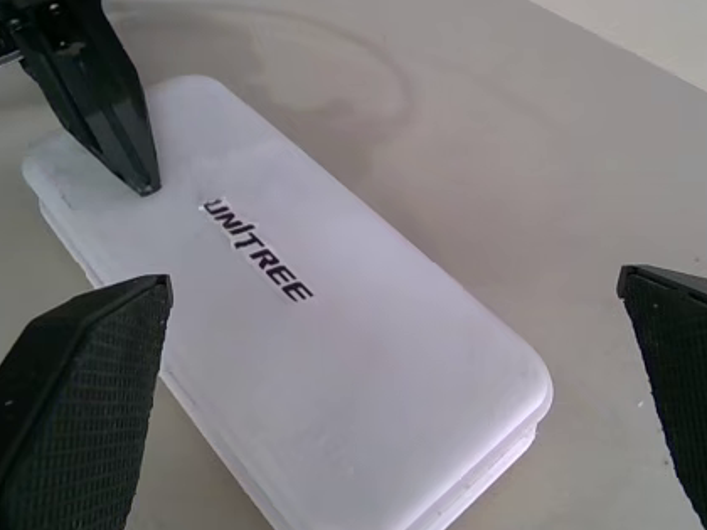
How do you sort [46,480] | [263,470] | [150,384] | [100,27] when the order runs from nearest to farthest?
1. [46,480]
2. [150,384]
3. [263,470]
4. [100,27]

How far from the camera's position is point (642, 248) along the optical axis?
23.1 centimetres

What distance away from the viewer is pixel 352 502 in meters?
0.151

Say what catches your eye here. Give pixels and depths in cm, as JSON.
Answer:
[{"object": "pencil case", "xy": [322, 389], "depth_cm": 16.8}]

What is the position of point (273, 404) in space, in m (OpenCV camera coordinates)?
(-0.020, 0.034, 0.166)

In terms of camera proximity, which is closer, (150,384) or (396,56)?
(150,384)

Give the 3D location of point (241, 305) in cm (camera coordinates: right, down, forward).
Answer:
(-3.1, 1.1, 18.7)

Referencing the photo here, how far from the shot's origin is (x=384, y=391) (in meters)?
0.168

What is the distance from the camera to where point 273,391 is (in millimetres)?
168

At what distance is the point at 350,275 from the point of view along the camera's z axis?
0.632 feet

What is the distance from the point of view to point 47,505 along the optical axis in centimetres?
6.4

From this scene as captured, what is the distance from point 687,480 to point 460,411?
82mm

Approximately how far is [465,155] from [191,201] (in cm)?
10.6

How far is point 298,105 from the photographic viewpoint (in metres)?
0.270

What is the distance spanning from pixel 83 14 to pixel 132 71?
2.4 centimetres

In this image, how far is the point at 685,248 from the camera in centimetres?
23.1

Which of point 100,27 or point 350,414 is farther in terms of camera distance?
point 100,27

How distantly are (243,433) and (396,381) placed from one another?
40 millimetres
